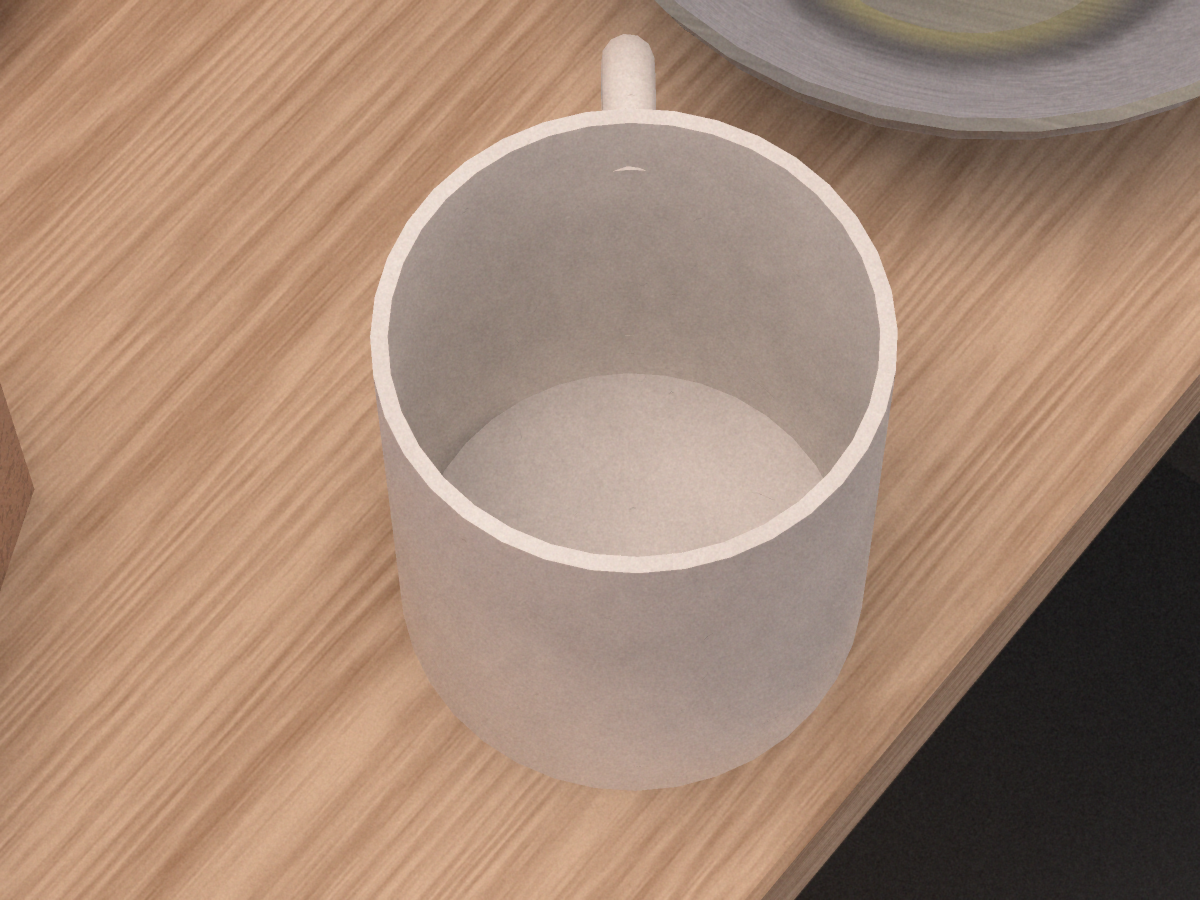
(1) I want to know how far the spot at x=717, y=628 is from the mug at pixel x=634, y=419. Answer in meters. Return JSON.
Solution: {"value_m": 0.101}
(2) Work out how far the mug at pixel x=634, y=419 is from the camera's viewpoint. Answer in meters. Return JSON.
Solution: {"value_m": 0.737}
(3) Measure the spot at x=396, y=375 to the spot at x=695, y=219, straight line. Answer in meters. Return JSON.
Solution: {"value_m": 0.066}
(4) Find the distance between the spot at x=765, y=617 and the spot at x=605, y=235. Answer in meters. Return JSON.
Solution: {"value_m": 0.086}
(5) How far apart are the spot at x=185, y=700 and the spot at x=802, y=686 in real space, point to point? Answer in meters. Return JSON.
Solution: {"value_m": 0.120}
(6) Checking: how far is the spot at x=802, y=686 from my camera right now? Answer in meters. Return JSON.
Solution: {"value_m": 0.694}
